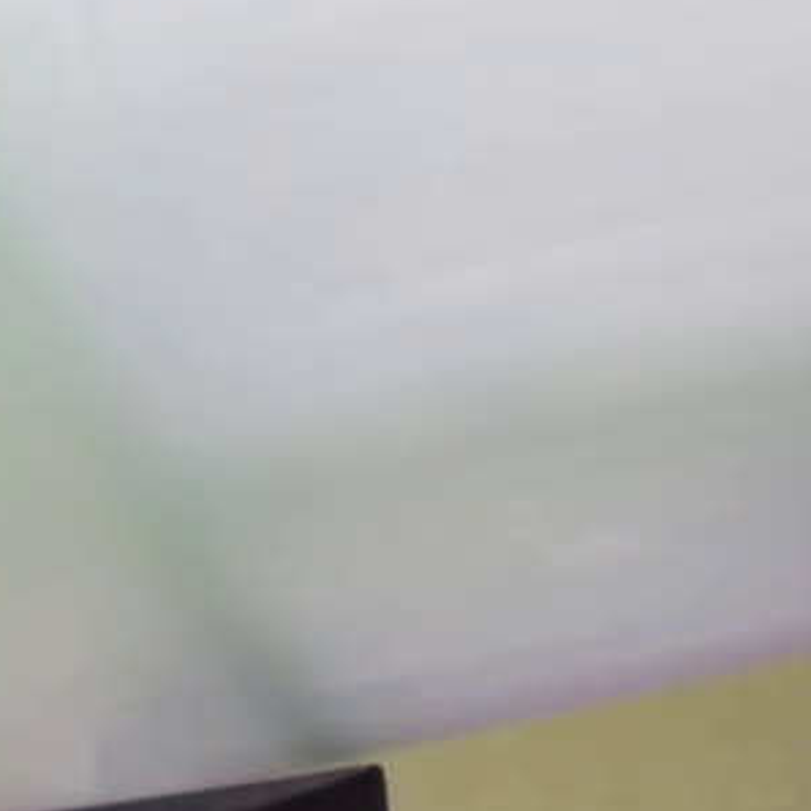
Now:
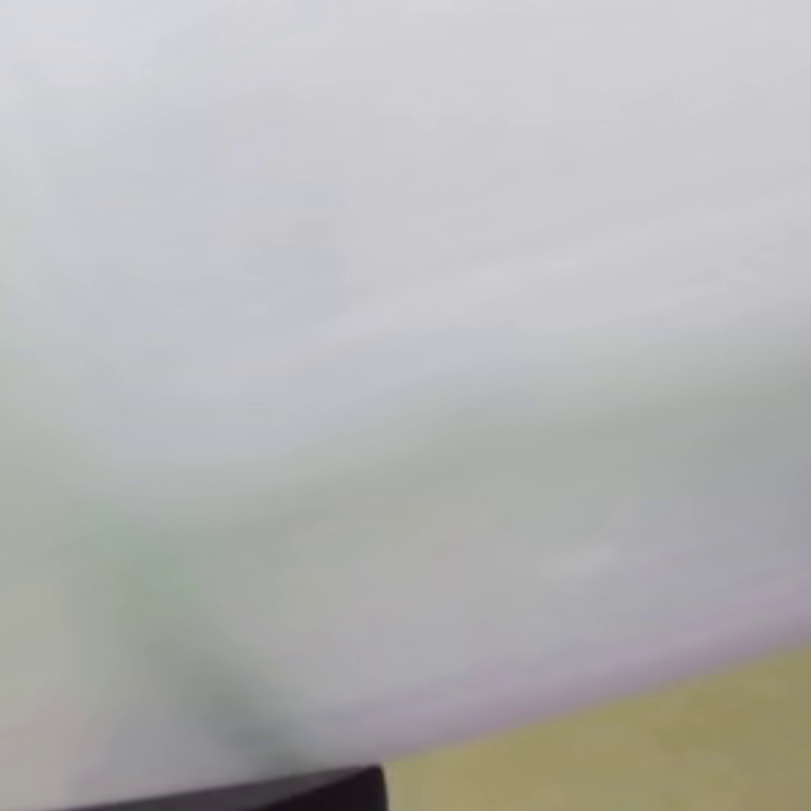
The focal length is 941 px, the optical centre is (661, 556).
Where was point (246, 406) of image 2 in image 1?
[297, 374]
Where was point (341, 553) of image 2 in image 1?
[384, 529]
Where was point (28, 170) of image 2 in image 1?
[86, 118]
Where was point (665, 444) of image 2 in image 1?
[720, 434]
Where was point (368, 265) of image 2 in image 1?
[434, 235]
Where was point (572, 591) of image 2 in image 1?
[615, 578]
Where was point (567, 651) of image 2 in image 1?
[605, 638]
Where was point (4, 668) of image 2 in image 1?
[27, 632]
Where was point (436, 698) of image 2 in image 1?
[470, 680]
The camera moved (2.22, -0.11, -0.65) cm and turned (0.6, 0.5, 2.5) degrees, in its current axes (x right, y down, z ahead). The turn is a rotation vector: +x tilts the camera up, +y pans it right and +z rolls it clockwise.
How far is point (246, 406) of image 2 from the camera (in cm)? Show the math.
In image 1: (297, 374)
Lens distortion: too large to triangulate
Estimated depth ≈ 42.1 cm
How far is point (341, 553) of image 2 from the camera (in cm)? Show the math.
In image 1: (384, 529)
Lens distortion: too large to triangulate
Estimated depth ≈ 50.4 cm
